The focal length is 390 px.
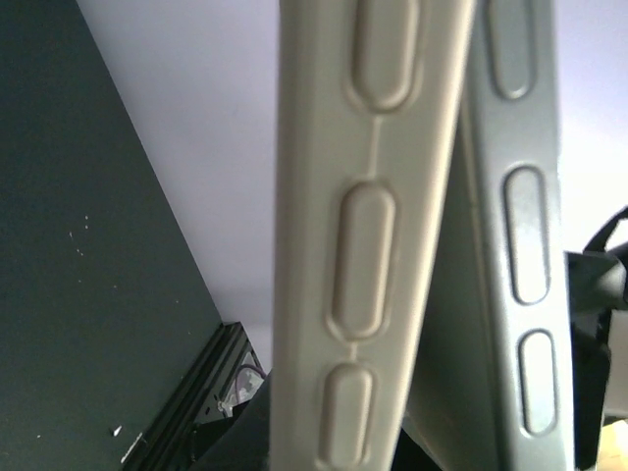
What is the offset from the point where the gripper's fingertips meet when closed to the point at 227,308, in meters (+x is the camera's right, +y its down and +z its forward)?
(-0.186, 0.115, 0.716)

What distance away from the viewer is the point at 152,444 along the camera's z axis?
1.566 ft

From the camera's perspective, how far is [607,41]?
564 millimetres

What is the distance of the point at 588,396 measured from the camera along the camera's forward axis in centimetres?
17.7

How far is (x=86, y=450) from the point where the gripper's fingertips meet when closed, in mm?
414

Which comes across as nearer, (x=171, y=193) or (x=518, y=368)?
(x=518, y=368)

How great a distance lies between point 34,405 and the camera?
350 millimetres

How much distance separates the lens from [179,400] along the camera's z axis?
55.2 cm

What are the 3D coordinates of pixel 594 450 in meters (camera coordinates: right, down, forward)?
(0.127, 0.097, 0.173)

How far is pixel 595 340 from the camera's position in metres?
0.18

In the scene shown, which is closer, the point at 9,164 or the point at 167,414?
the point at 9,164

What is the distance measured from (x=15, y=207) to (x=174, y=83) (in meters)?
0.39

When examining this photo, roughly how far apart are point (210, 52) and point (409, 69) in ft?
2.39

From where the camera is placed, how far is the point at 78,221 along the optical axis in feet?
1.56

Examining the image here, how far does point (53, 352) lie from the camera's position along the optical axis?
38.6 centimetres

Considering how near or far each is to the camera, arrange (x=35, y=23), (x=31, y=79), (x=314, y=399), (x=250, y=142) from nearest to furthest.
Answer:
(x=314, y=399)
(x=31, y=79)
(x=35, y=23)
(x=250, y=142)

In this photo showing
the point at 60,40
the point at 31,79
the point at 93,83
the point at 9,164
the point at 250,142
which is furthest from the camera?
the point at 250,142

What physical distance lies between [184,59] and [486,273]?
743 mm

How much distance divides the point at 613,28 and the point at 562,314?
0.71 metres

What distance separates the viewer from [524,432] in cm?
6.6

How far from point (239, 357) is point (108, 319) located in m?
0.35

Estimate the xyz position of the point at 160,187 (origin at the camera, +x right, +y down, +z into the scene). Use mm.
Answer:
(-281, -92, 697)

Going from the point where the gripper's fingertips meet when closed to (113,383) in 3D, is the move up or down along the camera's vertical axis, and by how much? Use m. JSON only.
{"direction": "down", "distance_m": 0.136}

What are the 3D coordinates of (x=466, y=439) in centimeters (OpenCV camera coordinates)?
(2.9, 3.8, 7.2)

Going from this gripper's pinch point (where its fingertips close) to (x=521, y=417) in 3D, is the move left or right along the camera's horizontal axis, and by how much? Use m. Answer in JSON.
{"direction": "right", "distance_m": 0.035}

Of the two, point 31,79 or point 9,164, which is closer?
point 9,164

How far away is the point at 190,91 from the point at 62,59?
20.3 cm
